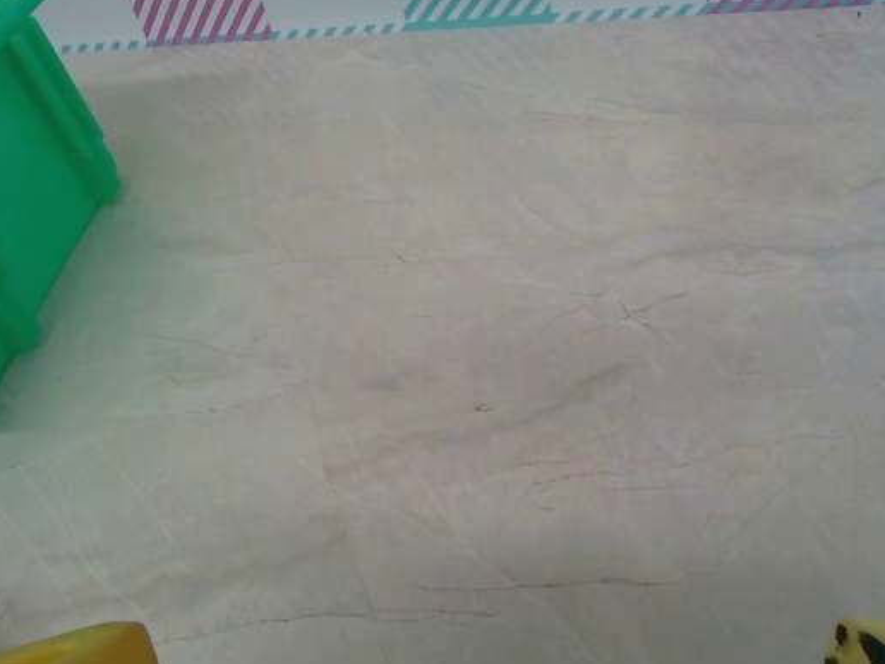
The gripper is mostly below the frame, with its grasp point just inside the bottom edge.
[request] which direction should the robot hand go, and how much, to face the green bin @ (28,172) straight on
[A] right by 7 in, down by 2 in
[B] left by 7 in, down by 2 in
[C] right by 7 in, up by 2 in
[D] left by 7 in, up by 2 in
[reply] [D]
[request] Along the gripper's pointing direction, how far is the fingertip plane from the green bin?
[A] 4 in
[B] 11 in
[C] 8 in
[D] 5 in
[reply] [C]
